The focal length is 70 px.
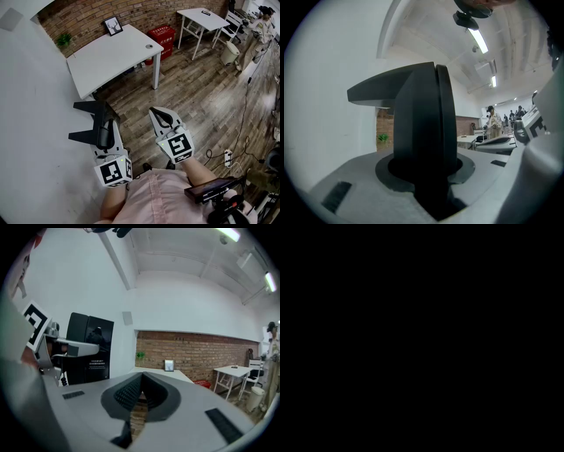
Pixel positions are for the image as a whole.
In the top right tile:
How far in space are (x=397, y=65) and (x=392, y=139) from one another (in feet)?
4.522

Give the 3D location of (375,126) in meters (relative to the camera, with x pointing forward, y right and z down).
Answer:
(0.835, -0.718, 0.230)

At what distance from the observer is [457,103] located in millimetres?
2188

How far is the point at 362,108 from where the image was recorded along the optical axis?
0.630m

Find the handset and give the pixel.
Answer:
(424,127)

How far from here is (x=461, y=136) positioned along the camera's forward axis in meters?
1.877

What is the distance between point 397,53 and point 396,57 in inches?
5.95

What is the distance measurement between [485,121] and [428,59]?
5.656m

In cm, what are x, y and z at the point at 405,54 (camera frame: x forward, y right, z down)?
(132.2, -45.9, -140.9)

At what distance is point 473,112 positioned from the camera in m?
3.138

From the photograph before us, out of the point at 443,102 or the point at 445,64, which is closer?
the point at 443,102

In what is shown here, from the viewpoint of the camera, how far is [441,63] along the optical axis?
2.001 m

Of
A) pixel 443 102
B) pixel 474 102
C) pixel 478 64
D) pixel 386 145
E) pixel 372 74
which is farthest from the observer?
pixel 474 102

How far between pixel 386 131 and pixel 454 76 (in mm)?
3195

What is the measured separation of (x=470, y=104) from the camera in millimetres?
3122

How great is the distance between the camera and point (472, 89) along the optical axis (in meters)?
3.249

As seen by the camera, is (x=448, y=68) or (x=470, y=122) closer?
(x=448, y=68)

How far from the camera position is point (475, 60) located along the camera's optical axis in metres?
1.747
